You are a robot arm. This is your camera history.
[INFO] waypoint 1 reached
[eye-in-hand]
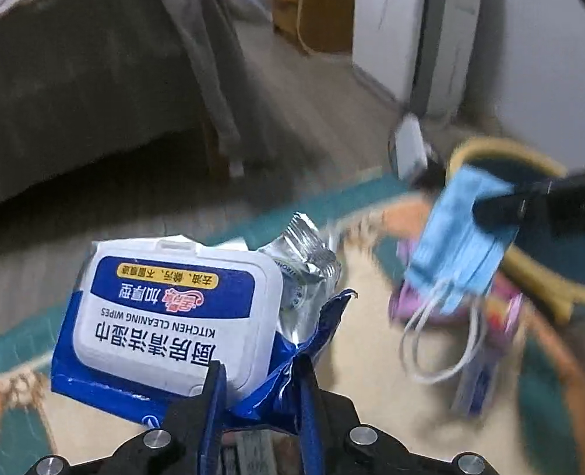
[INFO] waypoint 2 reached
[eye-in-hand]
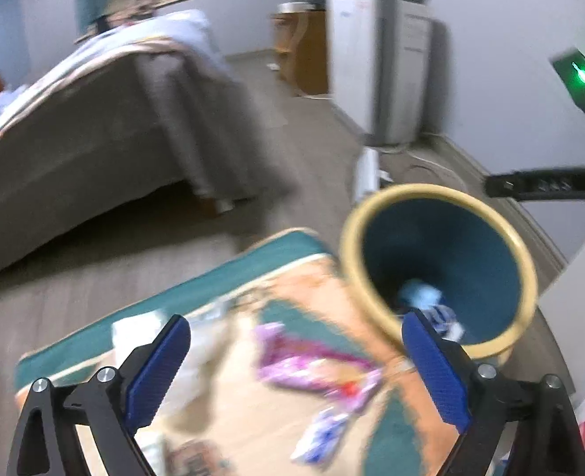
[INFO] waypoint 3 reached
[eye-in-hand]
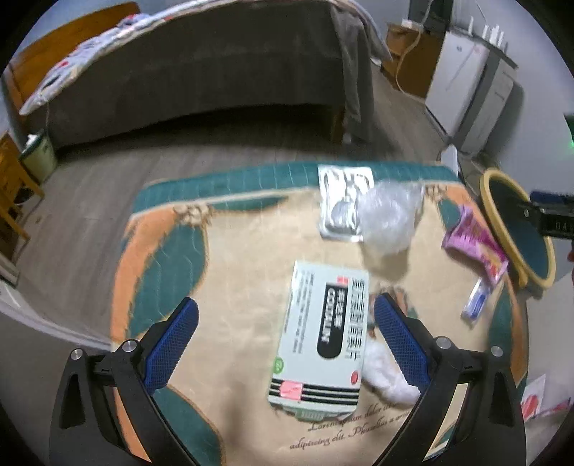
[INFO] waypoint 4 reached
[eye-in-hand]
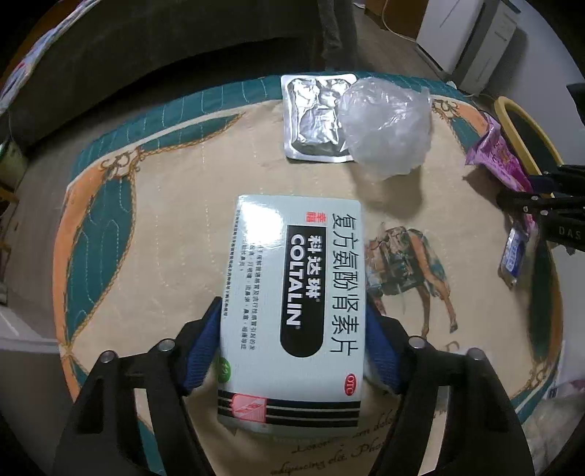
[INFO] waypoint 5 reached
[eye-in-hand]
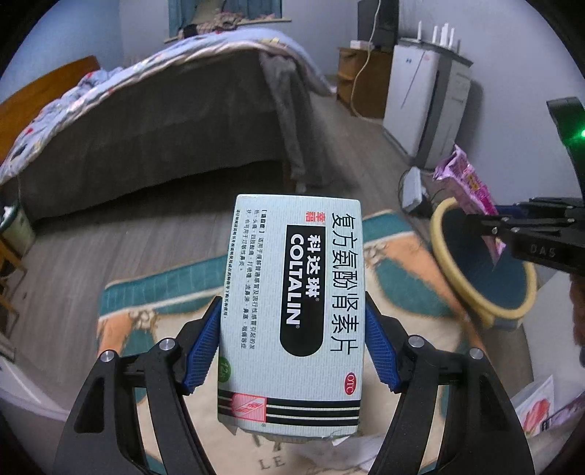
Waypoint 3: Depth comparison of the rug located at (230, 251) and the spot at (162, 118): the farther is the spot at (162, 118).
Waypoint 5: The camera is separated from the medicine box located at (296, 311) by 0.101 metres.
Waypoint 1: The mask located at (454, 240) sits 0.189 metres from the camera.
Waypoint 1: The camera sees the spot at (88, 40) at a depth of 0.475 metres.
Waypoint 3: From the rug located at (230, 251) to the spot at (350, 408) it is 0.183 metres.
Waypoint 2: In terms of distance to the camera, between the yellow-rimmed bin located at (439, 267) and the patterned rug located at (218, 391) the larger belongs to the yellow-rimmed bin.
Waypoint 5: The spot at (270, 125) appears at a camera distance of 0.552 metres.
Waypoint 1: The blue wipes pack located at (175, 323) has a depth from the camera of 0.131 metres.
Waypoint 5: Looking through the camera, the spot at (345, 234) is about 0.114 metres away.
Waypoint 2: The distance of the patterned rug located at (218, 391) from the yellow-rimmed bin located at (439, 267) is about 0.401 metres.
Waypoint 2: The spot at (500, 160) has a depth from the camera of 0.633 metres.
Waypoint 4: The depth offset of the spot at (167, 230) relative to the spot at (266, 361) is 0.041 metres.
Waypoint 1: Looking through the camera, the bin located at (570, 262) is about 0.399 metres away.
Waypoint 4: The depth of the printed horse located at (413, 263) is 0.130 metres.
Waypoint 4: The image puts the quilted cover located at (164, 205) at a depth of 0.139 metres.
